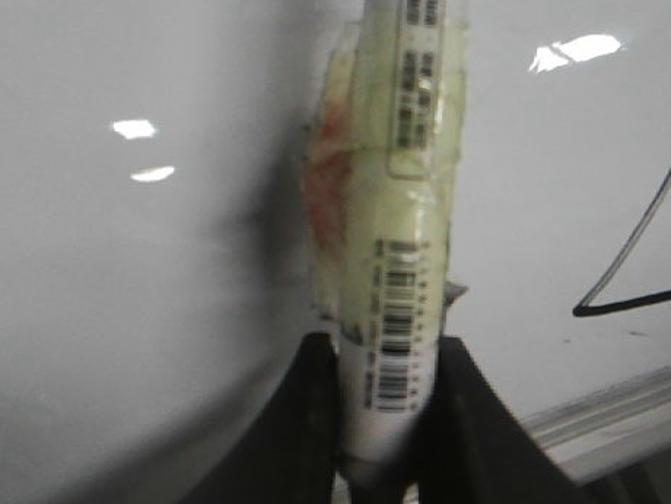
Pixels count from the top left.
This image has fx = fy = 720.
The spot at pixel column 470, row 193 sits 15 cm from the camera.
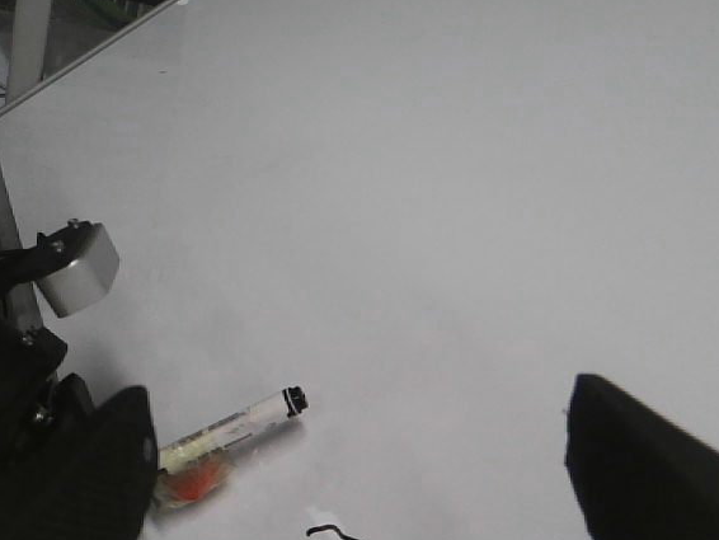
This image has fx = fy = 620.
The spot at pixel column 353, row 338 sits 38 cm from the camera.
